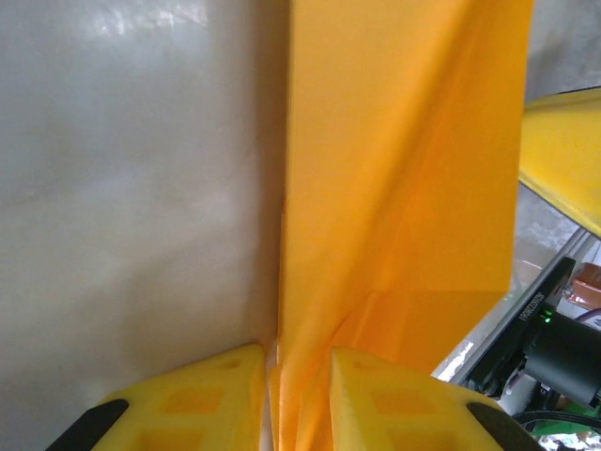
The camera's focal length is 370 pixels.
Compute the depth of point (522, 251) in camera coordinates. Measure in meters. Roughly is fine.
0.24
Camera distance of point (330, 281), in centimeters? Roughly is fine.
10
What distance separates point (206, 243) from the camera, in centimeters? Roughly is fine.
7
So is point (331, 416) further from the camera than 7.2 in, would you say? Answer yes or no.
no
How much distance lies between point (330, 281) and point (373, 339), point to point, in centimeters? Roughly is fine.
4
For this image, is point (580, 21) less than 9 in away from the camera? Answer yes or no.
yes
